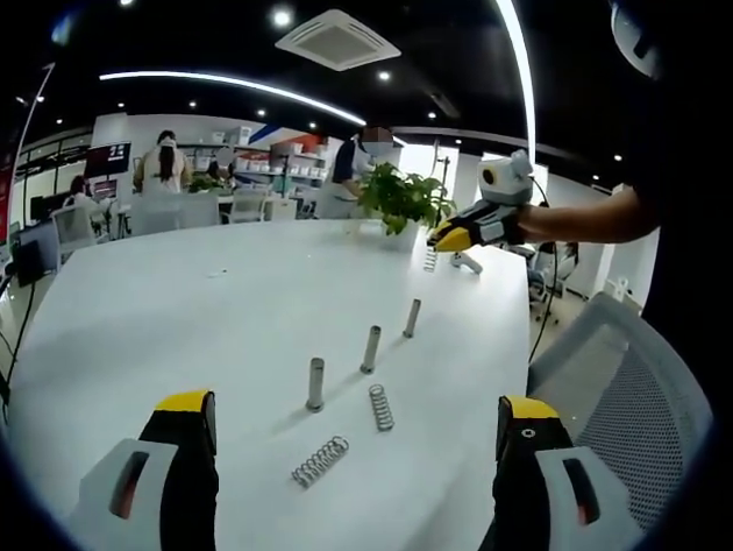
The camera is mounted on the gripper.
**checking depth order, the surface at (331, 104) or the surface at (222, 220) nearer the camera?**
surface at (222, 220)

**the surface at (233, 199) further than 130cm from cam**
Yes.

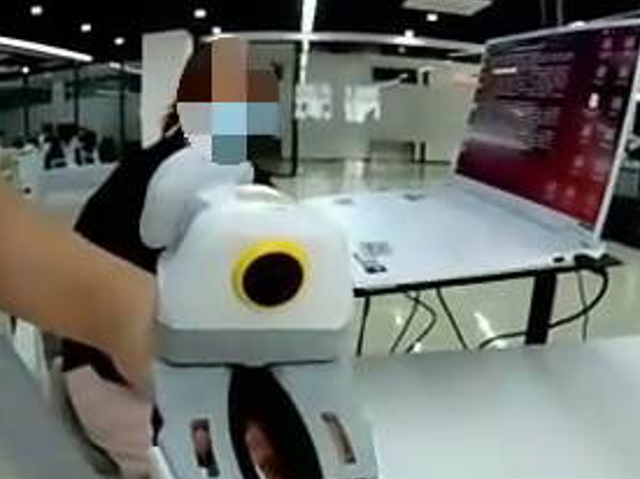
**checking depth order, the surface at (389, 291) or the surface at (296, 147) nearer the camera?**
surface at (389, 291)

**the surface at (552, 226) further than 80cm from cam**
No.

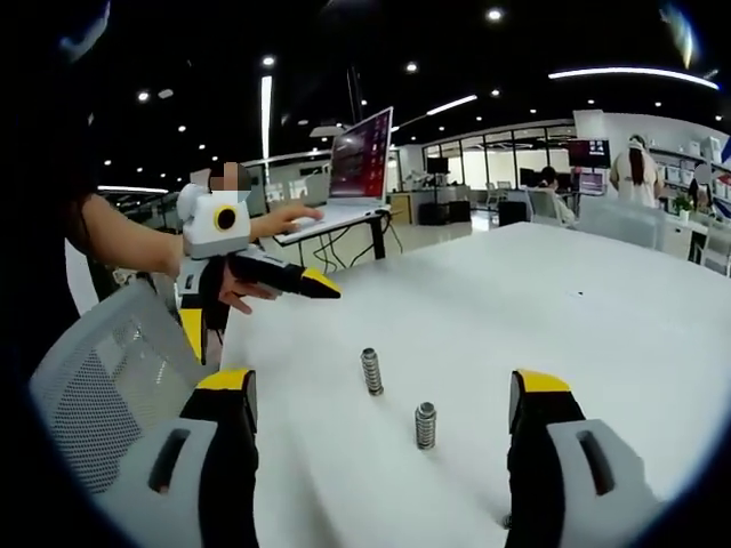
**checking depth order, the surface at (307, 73) or the surface at (562, 345) nearer the camera?**
surface at (562, 345)

**the surface at (451, 344) further than 40cm from cam**
No.

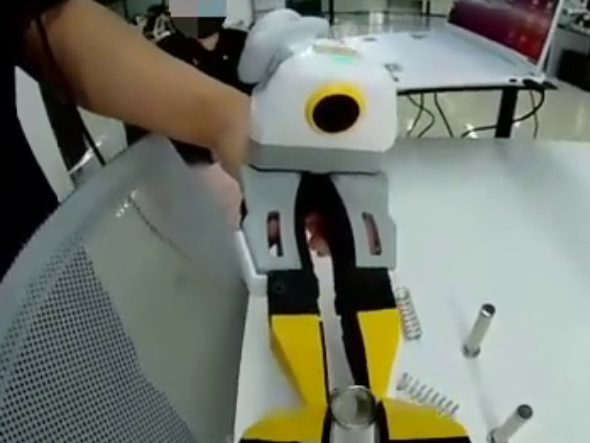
**checking depth order, the surface at (565, 388) or the surface at (303, 382) nearer the camera?**
surface at (303, 382)

**the surface at (120, 396) further than 10cm from cam**
Yes.

